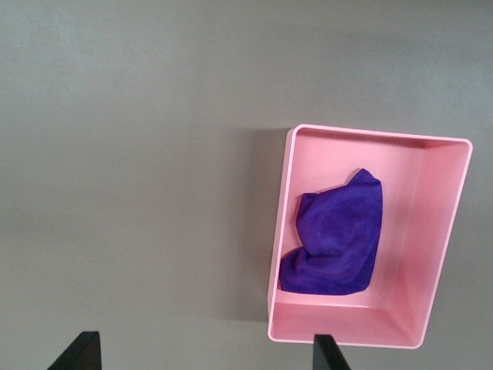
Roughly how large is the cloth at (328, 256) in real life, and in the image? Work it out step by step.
Physical span ≈ 18.7 cm
Edges: (322, 294), (340, 187)
Apparent span = √((340 − 322)² + (294 − 187)²) = 109 px
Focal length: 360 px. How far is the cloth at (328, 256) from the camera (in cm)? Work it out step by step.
Depth = focal length × physical span ÷ apparent span = 360 × 18.7 ÷ 109 = 61.8 cm
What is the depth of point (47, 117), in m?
0.548
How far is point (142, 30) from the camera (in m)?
0.520
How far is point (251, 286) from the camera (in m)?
0.630
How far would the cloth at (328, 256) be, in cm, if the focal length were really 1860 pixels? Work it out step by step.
Depth = focal length × physical span ÷ apparent span = 1860 × 18.7 ÷ 109 = 319.1 cm
